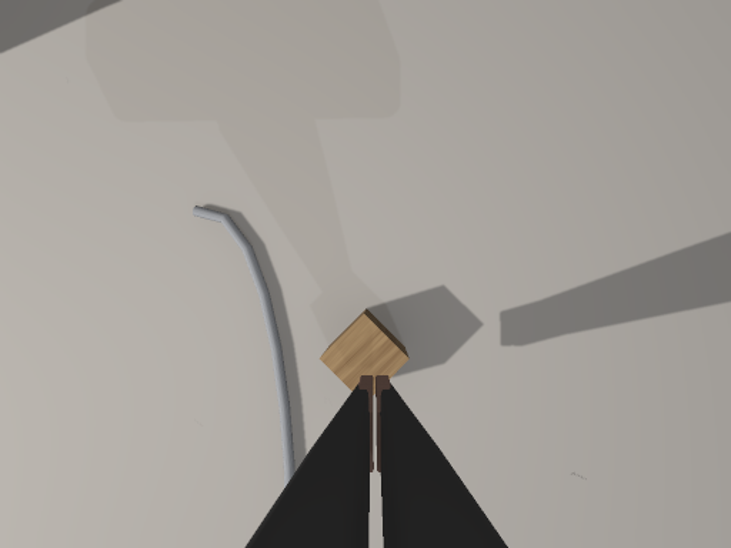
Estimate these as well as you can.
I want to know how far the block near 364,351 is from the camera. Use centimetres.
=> 15 centimetres
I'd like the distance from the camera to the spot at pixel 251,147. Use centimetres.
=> 18 centimetres
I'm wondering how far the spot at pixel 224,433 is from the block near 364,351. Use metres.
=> 0.10 metres
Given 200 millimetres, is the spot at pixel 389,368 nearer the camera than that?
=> Yep
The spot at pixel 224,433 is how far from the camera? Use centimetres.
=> 18 centimetres
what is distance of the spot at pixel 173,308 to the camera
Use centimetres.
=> 18 centimetres
